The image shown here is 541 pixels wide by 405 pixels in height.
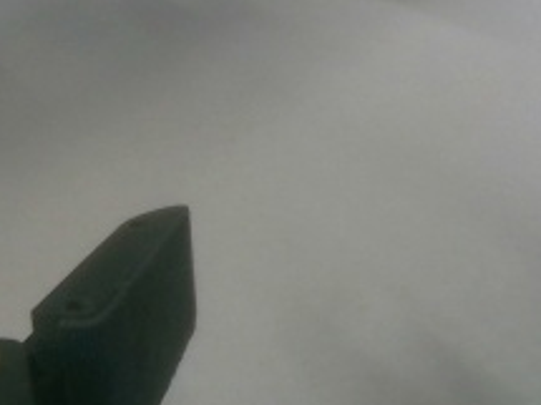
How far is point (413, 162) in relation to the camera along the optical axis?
17.5 cm

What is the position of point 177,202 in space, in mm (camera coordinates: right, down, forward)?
(-30, 0, 185)

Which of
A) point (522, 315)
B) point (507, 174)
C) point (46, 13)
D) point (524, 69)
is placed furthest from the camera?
point (46, 13)

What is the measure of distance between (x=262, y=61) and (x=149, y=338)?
168 mm

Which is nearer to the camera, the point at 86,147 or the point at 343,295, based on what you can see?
the point at 343,295

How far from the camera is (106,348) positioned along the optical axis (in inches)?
2.64

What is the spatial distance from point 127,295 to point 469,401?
0.089m

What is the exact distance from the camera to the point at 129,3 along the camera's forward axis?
0.923 feet

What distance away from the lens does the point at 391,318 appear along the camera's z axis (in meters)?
0.141

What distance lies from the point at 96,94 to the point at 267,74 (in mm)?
72

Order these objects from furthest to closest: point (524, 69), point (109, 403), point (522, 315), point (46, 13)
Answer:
1. point (46, 13)
2. point (524, 69)
3. point (522, 315)
4. point (109, 403)

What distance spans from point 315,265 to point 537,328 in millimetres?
61

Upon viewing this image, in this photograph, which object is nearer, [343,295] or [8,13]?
[343,295]

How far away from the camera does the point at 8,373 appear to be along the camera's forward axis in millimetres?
64

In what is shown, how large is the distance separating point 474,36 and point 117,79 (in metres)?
0.149

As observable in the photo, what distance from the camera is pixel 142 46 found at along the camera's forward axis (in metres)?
0.253

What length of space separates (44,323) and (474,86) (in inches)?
6.68

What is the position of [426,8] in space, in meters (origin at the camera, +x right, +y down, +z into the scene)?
(0.068, -0.084, 0.230)

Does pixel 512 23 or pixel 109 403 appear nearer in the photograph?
pixel 109 403

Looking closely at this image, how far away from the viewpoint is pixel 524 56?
0.649ft

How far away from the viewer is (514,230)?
0.491ft

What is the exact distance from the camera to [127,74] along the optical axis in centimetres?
24.0

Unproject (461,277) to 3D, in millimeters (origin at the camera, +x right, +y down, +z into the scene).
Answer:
(52, 20, 144)
